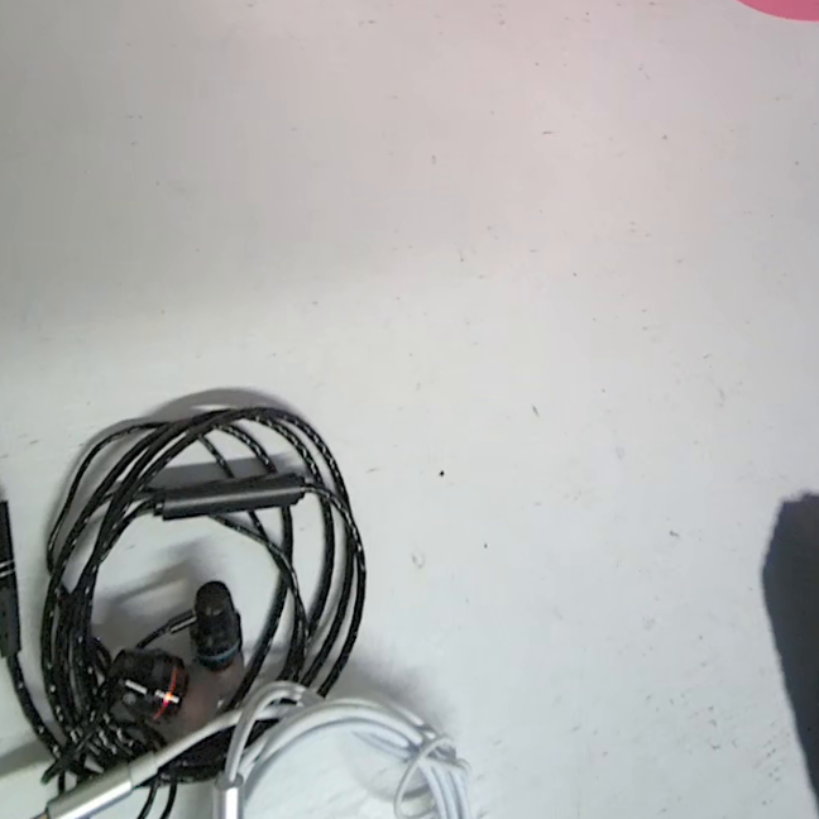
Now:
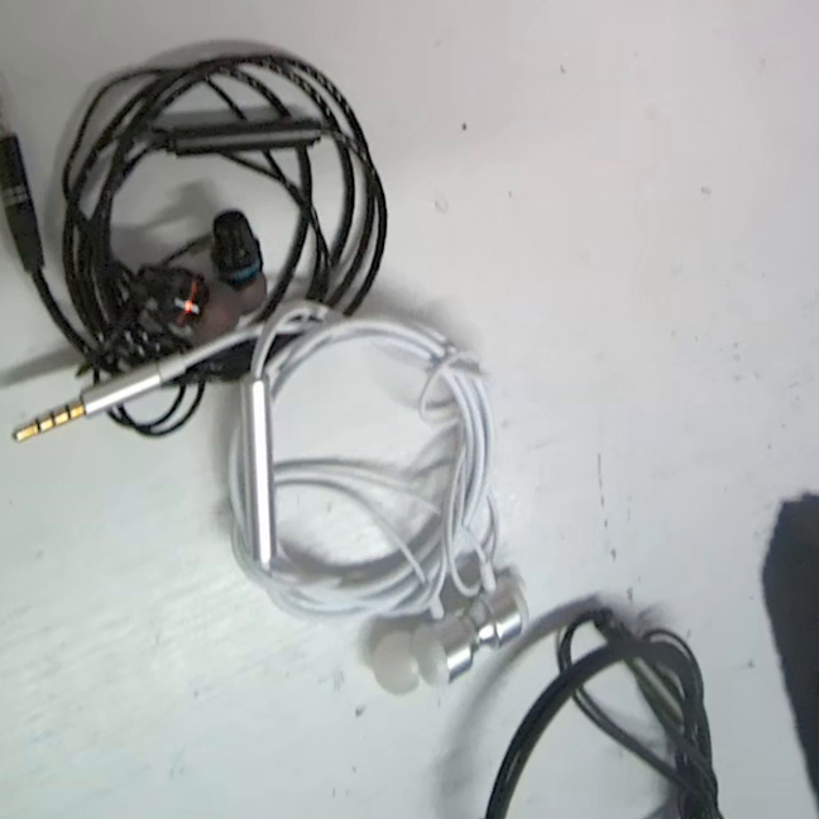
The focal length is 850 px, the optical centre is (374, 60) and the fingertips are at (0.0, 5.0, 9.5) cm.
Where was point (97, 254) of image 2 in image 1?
[77, 635]
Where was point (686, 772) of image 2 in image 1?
out of view
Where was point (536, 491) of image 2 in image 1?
out of view
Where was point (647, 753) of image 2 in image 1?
out of view
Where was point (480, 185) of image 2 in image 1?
[457, 536]
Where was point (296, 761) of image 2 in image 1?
out of view
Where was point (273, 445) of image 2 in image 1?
out of view
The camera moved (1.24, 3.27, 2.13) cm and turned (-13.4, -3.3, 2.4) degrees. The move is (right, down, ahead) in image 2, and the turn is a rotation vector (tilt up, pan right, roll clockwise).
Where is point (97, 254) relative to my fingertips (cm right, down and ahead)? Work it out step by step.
Same point in image 1: (77, 635)
Lens distortion: small, but non-square pixels can throw off triangulation
Depth: about 18.9 cm
Right of the camera: about -6.2 cm
Down from the camera: about 4.0 cm
Offset = (right, down, depth) - fingertips = (-6.2, 4.0, 18.9) - (0.0, 5.0, 9.5) = (-6.2, -1.0, 9.4) cm
Between the fingers? no
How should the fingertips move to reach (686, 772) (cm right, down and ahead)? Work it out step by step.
Same point in image 1: out of view, so can't triangulate
Depth: about 23.2 cm
Right of the camera: about 8.6 cm
Down from the camera: about 18.3 cm
Offset = (right, down, depth) - fingertips = (8.6, 18.3, 23.2) - (0.0, 5.0, 9.5) = (8.6, 13.3, 13.7) cm
Between the fingers? no
